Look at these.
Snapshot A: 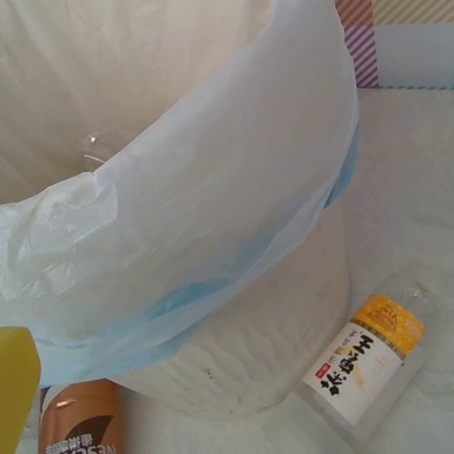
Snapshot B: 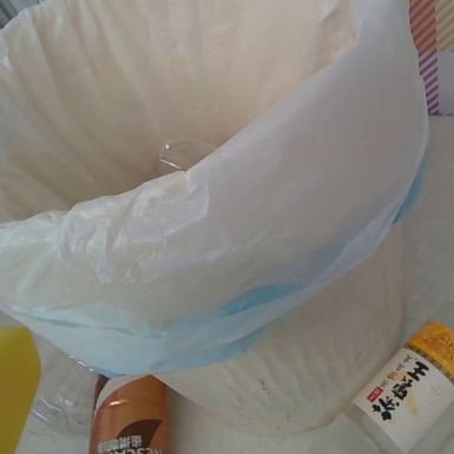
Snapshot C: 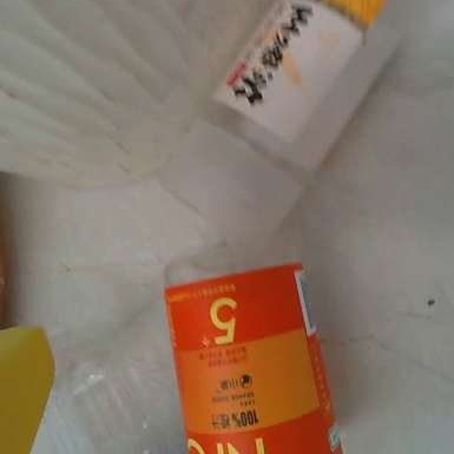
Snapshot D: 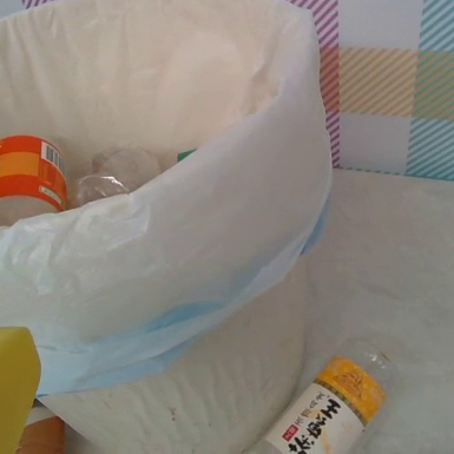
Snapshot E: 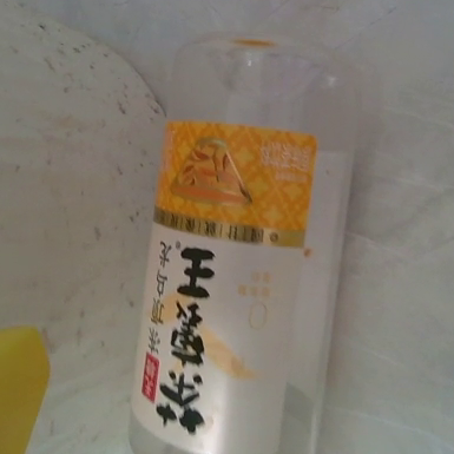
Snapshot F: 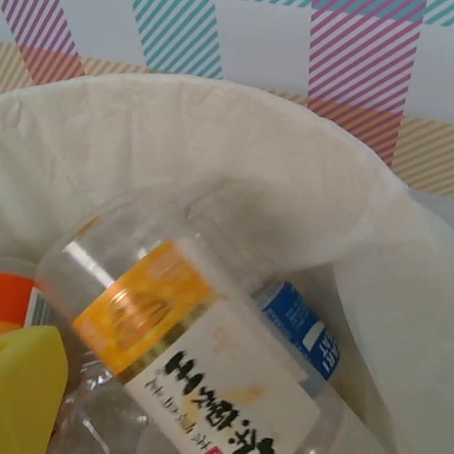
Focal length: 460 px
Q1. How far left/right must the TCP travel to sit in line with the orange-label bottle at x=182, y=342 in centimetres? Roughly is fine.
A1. 3 cm to the left

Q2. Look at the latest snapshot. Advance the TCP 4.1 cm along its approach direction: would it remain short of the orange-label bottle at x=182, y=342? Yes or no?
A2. yes

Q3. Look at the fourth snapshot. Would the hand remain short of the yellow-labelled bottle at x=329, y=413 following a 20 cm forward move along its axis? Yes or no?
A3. no

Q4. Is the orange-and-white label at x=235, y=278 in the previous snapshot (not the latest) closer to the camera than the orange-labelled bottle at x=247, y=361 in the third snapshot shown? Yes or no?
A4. yes

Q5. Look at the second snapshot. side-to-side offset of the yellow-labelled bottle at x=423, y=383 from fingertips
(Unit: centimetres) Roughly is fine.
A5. 11 cm to the right

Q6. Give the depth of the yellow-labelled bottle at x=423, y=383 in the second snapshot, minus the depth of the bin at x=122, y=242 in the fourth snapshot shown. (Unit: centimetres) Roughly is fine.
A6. 14 cm

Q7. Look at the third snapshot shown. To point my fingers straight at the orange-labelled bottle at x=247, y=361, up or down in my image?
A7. down

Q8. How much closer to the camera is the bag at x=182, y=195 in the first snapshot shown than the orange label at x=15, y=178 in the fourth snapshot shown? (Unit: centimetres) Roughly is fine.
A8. 15 cm

